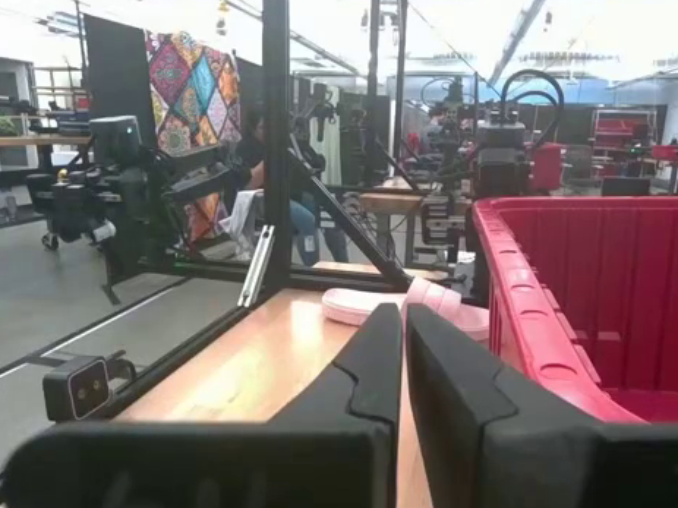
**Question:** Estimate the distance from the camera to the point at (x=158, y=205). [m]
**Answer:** 0.863 meters.

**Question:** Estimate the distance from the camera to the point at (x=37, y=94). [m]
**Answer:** 4.033 meters.

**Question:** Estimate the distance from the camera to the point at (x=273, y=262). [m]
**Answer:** 0.829 meters.

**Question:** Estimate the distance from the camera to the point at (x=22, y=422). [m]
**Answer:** 2.054 meters.

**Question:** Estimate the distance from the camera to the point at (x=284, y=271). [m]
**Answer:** 0.839 meters.

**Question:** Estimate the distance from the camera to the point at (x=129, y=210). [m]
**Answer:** 0.813 meters.

